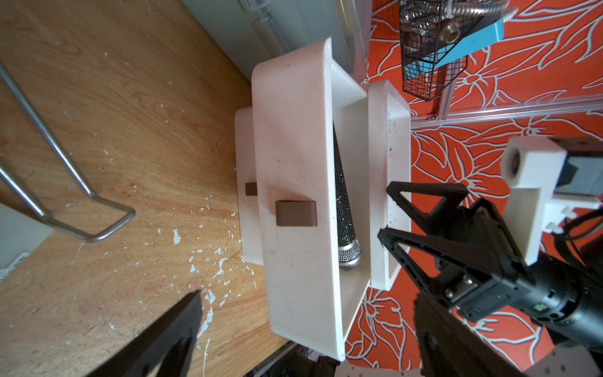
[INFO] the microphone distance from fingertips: 20.6 cm
